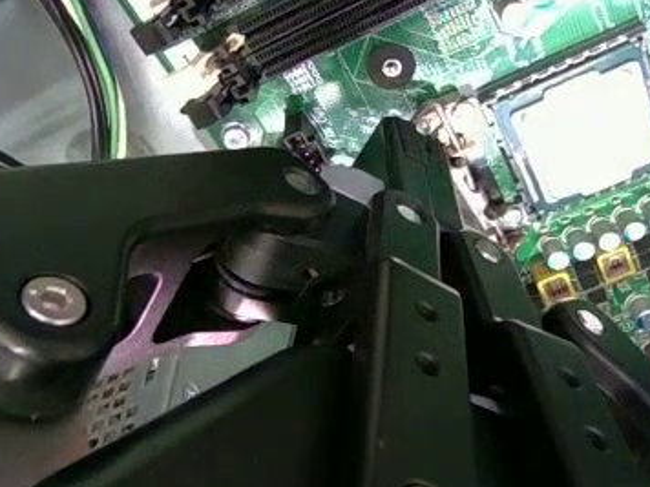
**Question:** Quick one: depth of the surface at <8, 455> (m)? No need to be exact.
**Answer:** 0.07 m

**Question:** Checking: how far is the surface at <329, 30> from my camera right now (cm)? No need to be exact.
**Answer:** 16 cm

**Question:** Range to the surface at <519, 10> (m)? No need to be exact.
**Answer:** 0.16 m

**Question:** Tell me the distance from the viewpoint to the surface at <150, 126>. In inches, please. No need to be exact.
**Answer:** 8 in

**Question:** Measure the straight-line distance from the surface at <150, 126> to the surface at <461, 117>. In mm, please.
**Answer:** 82 mm

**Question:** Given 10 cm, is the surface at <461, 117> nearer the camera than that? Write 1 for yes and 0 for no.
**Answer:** 0

